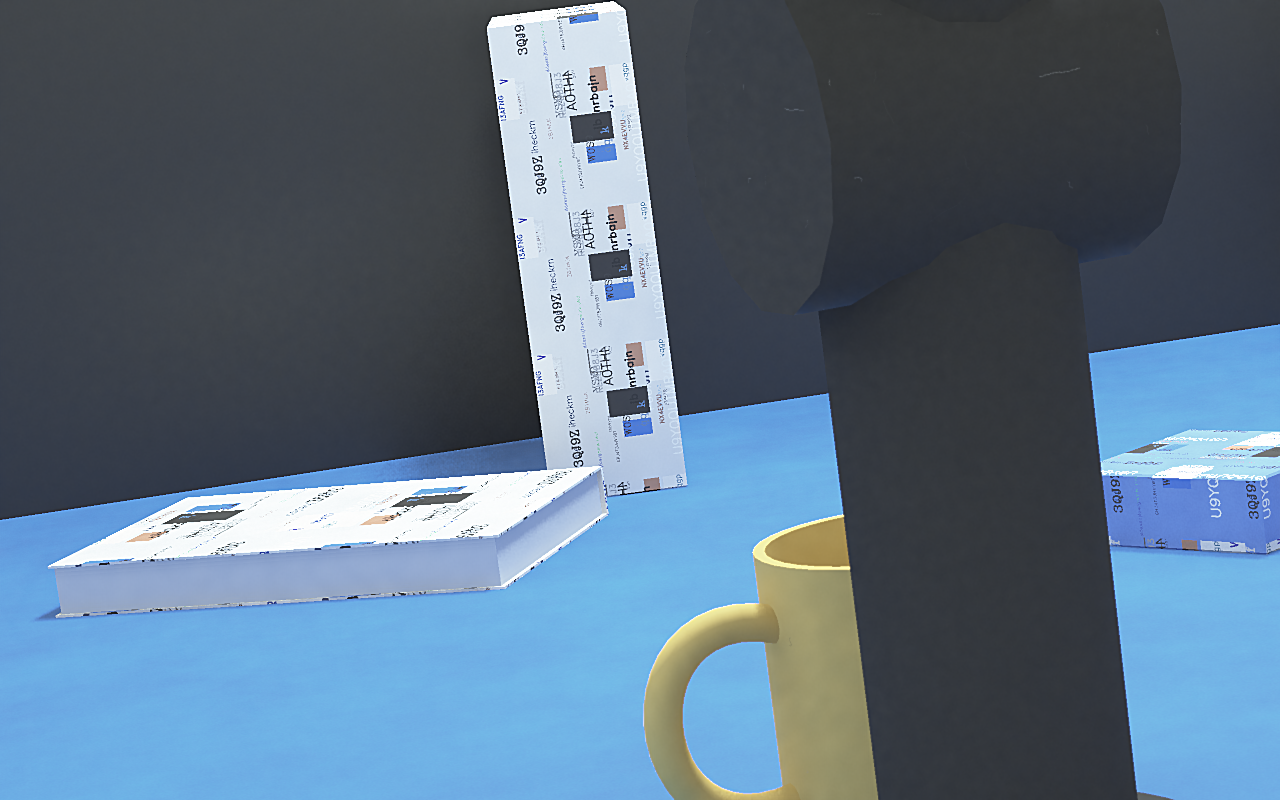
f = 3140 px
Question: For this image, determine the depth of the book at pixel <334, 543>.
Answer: Approximately 4.1 ft.

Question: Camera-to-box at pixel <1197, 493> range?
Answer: Approximately 3.7 ft.

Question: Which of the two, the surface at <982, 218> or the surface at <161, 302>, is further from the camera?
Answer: The surface at <161, 302>.

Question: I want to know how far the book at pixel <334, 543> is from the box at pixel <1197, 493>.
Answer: Approximately 1.1 ft.

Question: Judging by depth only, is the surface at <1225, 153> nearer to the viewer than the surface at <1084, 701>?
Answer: No.

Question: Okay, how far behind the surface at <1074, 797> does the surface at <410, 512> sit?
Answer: Approximately 2.0 ft.

